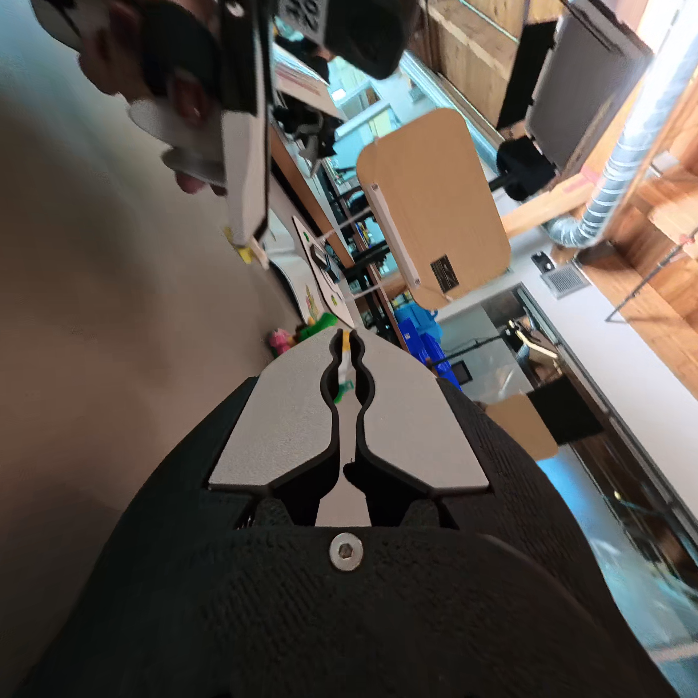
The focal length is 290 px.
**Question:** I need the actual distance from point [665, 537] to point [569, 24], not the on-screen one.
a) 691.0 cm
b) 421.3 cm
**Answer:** b) 421.3 cm

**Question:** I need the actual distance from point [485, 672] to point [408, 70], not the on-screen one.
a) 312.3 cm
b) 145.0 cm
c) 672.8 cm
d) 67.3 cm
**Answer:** c) 672.8 cm

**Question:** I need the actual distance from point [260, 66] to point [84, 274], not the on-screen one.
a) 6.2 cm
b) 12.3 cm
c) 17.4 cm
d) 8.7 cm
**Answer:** b) 12.3 cm

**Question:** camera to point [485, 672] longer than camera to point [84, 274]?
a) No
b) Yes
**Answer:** a) No

